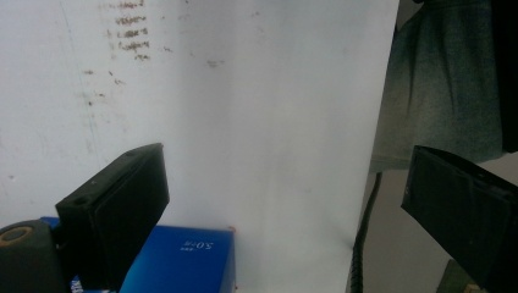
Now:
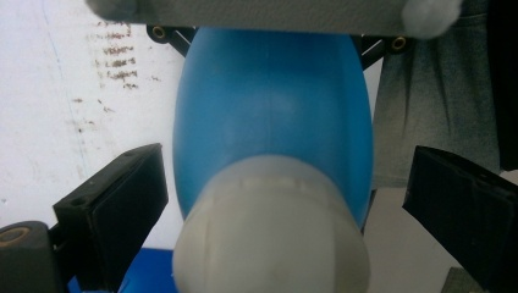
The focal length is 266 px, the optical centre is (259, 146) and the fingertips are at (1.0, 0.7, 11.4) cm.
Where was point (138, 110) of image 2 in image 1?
[149, 82]
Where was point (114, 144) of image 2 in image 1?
[124, 118]
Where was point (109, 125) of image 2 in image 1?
[119, 97]
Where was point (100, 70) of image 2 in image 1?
[112, 40]
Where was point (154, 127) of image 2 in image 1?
[165, 100]
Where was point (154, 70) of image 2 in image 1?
[166, 40]
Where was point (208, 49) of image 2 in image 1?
out of view
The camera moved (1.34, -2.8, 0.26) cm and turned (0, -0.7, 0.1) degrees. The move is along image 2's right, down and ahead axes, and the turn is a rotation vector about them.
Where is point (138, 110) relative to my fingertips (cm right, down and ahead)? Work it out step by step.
Match in image 1: (149, 82)
Lens distortion: small
With the camera's turn undone = (149, 82) rotated by (0, 0.7, -0.1) degrees = (153, 83)
Shift in y = 83 - 110 = -27 px
Pixels from centre = 83 - 146 = -63 px
Depth = (focal length × move down - pixels from centre × move ahead) / shift = (266 × (-2.8) - (-63) × 0.26) / (-27) = (-744.8 - (-16.38)) / (-27) = -728.42 / (-27) = 27.0 cm
Right of the camera = (x - centre x) × depth / focal length = (138 - 259) × 27.0 / 266 = -12.3 cm
Down from the camera = (y - centre y) × depth / focal length = (110 - 146) × 27.0 / 266 = -3.7 cm
Offset = (right, down, depth) - fingertips = (-12.3, -3.7, 27.0) - (1.0, 0.7, 11.4) = (-13.3, -4.4, 15.6) cm
Would the fingertips close on that exact spot? no
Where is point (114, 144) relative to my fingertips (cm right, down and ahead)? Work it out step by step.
Match in image 1: (124, 118)
Lens distortion: small
With the camera's turn undone = (124, 118) rotated by (0, 0.7, -0.1) degrees = (128, 118)
Shift in y = 118 - 144 = -26 px
Pixels from centre = 118 - 146 = -28 px
Depth = (focal length × move down - pixels from centre × move ahead) / shift = (266 × (-2.8) - (-28) × 0.26) / (-26) = (-744.8 - (-7.28)) / (-26) = -737.52 / (-26) = 28.4 cm
Right of the camera = (x - centre x) × depth / focal length = (114 - 259) × 28.4 / 266 = -15.5 cm
Down from the camera = (y - centre y) × depth / focal length = (144 - 146) × 28.4 / 266 = -0.2 cm
Offset = (right, down, depth) - fingertips = (-15.5, -0.2, 28.4) - (1.0, 0.7, 11.4) = (-16.5, -0.9, 17.0) cm
Would the fingertips close on that exact spot? no
